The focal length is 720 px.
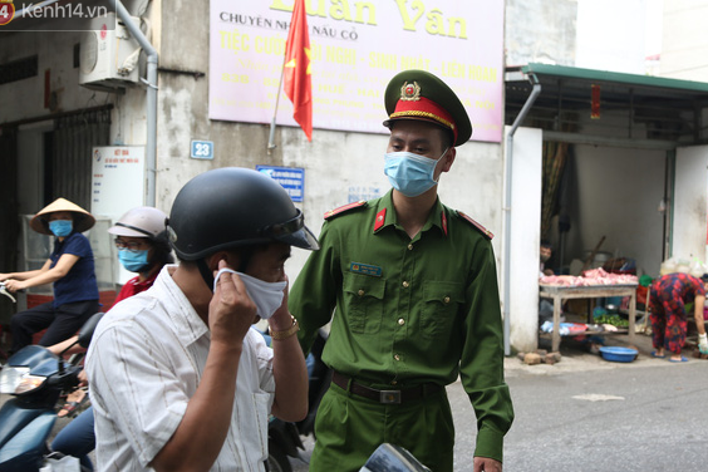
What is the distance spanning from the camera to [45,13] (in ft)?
27.3

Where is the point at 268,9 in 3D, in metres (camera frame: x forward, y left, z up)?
(8.11, 0.96, 2.53)

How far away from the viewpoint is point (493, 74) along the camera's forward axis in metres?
9.53

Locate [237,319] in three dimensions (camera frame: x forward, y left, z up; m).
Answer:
(1.44, 0.23, -0.17)

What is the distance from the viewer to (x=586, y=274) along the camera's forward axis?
10.4 meters

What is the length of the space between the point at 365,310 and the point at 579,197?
41.0ft

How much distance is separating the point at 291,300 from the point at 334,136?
20.0 ft

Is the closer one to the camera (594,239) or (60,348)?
(60,348)

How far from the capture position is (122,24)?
752cm

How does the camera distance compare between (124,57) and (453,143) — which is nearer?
(453,143)

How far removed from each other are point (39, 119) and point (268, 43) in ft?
11.2

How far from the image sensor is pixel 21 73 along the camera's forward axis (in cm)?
971

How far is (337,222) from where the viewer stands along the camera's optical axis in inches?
108

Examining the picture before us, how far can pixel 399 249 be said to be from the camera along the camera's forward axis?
2.63 m

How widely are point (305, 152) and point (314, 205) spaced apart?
63cm

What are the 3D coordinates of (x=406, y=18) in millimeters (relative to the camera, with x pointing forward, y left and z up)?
(8971, -649, 2708)

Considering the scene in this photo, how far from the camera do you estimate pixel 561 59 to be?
10769 millimetres

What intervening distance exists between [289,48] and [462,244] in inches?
220

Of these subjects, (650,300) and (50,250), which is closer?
(50,250)

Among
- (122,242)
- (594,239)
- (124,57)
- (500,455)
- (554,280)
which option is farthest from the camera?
(594,239)

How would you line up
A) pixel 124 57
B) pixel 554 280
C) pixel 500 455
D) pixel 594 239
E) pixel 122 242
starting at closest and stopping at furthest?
pixel 500 455, pixel 122 242, pixel 124 57, pixel 554 280, pixel 594 239

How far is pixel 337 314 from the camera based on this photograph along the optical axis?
2711 mm

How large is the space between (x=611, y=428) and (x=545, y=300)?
4436 millimetres
